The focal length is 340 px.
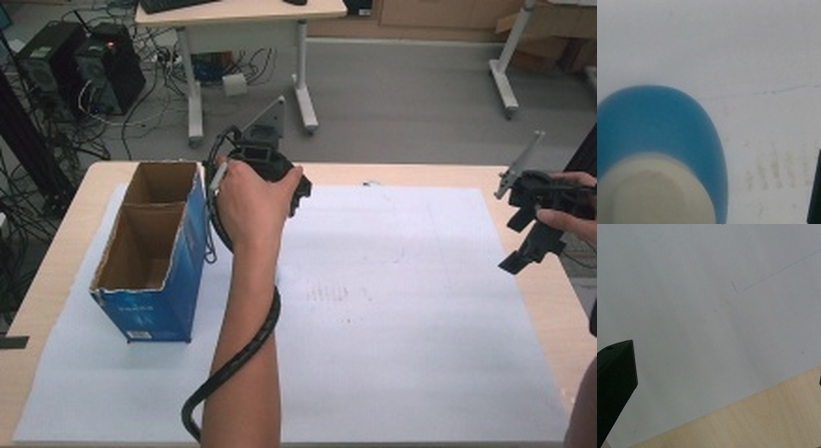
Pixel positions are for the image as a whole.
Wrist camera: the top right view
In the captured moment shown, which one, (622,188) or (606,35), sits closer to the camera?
(622,188)

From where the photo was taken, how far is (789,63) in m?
0.303

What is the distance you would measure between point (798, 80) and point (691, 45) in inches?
3.68

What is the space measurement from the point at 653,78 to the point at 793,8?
12.6 cm

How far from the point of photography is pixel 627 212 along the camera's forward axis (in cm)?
9.6

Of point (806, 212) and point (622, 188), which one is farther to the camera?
point (806, 212)

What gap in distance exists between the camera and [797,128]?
0.307 metres

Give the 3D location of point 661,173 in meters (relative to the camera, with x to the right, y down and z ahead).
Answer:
(-0.014, 0.018, 0.099)

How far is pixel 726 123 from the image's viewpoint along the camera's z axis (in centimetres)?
29.4

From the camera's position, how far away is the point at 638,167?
9.9cm

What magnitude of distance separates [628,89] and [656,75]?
32 mm

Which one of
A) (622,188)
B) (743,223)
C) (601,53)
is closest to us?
(622,188)

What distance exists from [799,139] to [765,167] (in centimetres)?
3.7

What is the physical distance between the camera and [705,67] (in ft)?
0.947

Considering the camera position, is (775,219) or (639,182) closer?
(639,182)

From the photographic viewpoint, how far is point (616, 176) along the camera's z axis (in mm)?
98

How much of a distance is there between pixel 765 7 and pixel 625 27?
0.115 m

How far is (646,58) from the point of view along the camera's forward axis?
0.912 ft

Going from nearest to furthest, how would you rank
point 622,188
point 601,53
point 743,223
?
point 622,188, point 601,53, point 743,223

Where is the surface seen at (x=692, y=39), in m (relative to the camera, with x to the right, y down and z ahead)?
(-0.015, -0.059, 0.286)

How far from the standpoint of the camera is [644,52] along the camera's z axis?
0.911 ft

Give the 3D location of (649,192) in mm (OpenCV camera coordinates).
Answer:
(-18, 24, 97)

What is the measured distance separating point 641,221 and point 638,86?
18.0 centimetres
